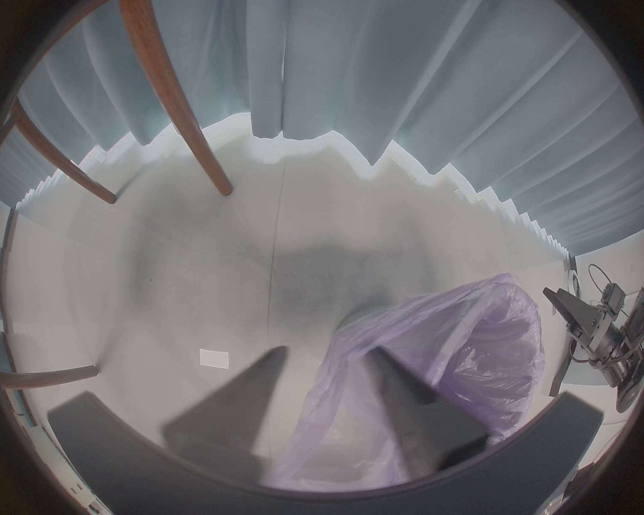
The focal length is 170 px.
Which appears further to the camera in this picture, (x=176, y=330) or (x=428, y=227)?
(x=428, y=227)

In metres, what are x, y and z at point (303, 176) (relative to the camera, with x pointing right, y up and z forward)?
(-0.040, 0.177, 0.355)

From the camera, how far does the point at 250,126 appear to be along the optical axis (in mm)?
364

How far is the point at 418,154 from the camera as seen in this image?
0.383 m

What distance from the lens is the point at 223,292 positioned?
11.02 inches

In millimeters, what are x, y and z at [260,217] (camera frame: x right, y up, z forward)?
(-117, 76, 319)

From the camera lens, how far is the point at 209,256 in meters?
0.287

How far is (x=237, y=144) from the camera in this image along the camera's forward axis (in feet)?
1.133

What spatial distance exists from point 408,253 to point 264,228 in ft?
1.006

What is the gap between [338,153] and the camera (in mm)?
388

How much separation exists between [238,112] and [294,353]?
0.548 metres

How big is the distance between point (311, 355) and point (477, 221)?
0.621 meters

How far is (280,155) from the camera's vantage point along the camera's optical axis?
357mm

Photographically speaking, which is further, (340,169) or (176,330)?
(340,169)

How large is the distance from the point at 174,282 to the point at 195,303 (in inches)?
2.43

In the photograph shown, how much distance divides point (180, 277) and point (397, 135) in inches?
23.67

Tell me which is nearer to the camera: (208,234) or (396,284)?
(208,234)

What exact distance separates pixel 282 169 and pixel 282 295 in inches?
10.40

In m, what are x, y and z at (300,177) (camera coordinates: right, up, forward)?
(-0.046, 0.173, 0.354)

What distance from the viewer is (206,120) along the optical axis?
0.282 m

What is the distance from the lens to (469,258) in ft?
1.304
